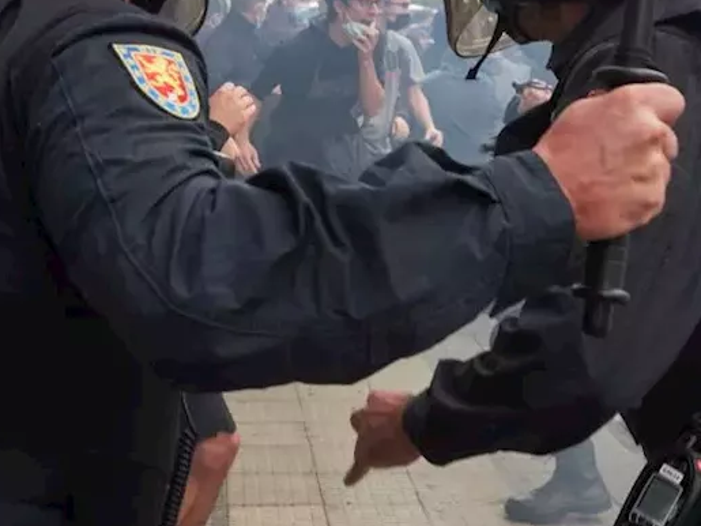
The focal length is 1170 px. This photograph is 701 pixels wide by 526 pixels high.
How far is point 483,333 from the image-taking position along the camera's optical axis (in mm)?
6852

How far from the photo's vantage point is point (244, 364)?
1039 mm

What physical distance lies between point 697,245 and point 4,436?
77 cm

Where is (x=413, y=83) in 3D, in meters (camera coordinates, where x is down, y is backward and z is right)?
(-0.97, -6.24, 0.34)

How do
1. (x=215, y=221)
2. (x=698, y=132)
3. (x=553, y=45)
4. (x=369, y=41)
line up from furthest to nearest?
1. (x=369, y=41)
2. (x=553, y=45)
3. (x=698, y=132)
4. (x=215, y=221)

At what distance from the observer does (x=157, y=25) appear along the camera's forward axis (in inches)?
45.2

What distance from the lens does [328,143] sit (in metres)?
5.63

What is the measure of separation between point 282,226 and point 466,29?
4.04ft

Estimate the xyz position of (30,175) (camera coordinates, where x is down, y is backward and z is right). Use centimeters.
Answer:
(-8, -109, -30)

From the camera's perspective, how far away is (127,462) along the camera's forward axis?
1274 mm

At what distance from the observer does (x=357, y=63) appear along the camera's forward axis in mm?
5618

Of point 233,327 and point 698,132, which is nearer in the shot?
point 233,327

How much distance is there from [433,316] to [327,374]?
11 centimetres

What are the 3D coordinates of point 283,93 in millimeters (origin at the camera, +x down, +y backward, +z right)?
(-832, -5674, -327)

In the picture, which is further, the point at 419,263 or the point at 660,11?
the point at 660,11

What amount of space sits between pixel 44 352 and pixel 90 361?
2.1 inches

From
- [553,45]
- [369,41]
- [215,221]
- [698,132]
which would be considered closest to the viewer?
[215,221]

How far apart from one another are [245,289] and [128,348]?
150mm

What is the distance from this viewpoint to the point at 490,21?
241cm

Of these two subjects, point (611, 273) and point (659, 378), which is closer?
point (611, 273)

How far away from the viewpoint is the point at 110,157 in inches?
40.5

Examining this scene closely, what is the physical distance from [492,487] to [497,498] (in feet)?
0.36

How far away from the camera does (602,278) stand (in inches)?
42.2
